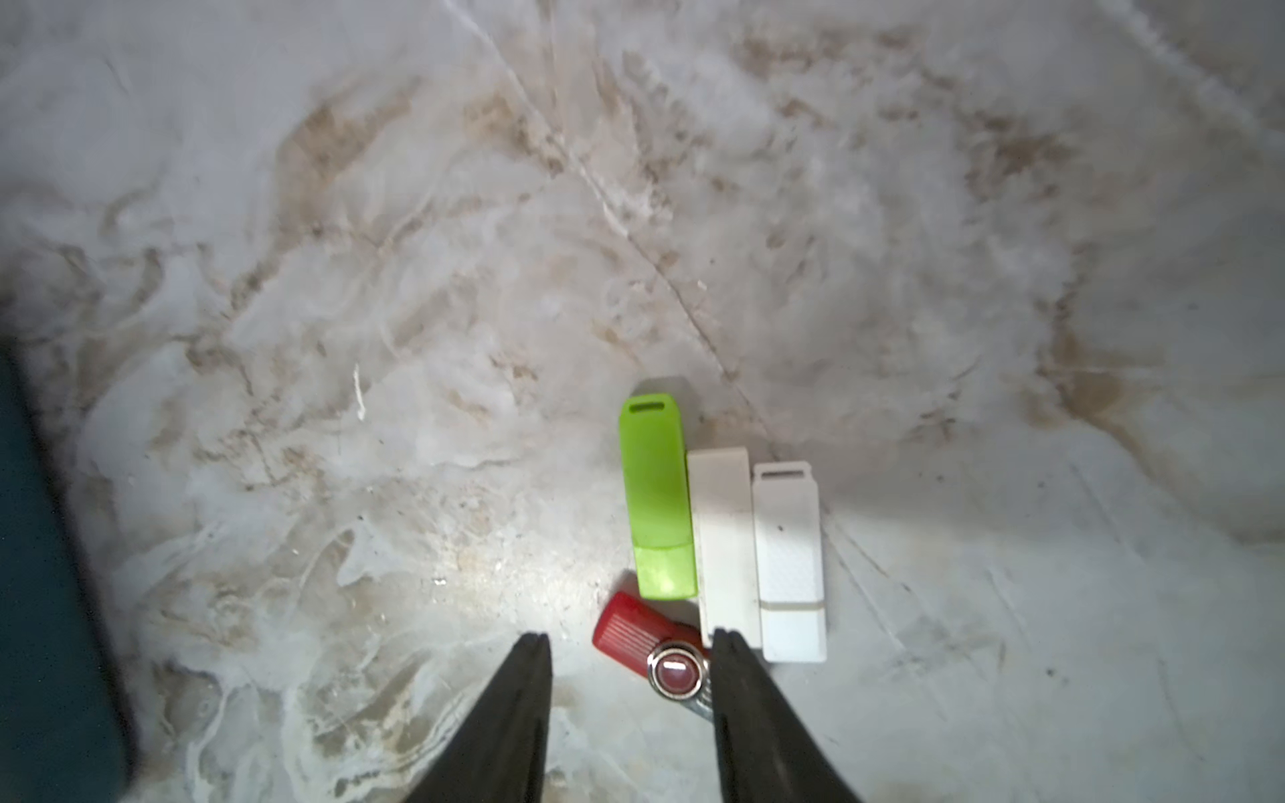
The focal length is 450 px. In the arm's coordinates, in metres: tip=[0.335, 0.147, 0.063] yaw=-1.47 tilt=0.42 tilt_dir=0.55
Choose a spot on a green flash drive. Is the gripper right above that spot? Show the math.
Green flash drive: at (656, 494)
Where the gripper would land: (662, 567)
Offset right in the picture ≈ -0.002 m
Offset up in the picture ≈ 0.020 m
Picture right, in the arm's axes = (cos(yaw), sin(yaw)) = (cos(-1.47), sin(-1.47)) = (0.101, -0.995)
Picture up, in the arm's axes = (-sin(yaw), cos(yaw)) = (0.995, 0.101)
Move = offset right × picture right + offset up × picture up = -0.002 × (0.101, -0.995) + 0.020 × (0.995, 0.101) = (0.020, 0.004) m
Goal = tip + move = (0.335, 0.147) + (0.020, 0.004) = (0.355, 0.151) m
Length of the move = √(0.020² + 0.004²) = 0.02040 m
Lined up (within 0.02 m)? 0.02040 ≥ 0.02, so no
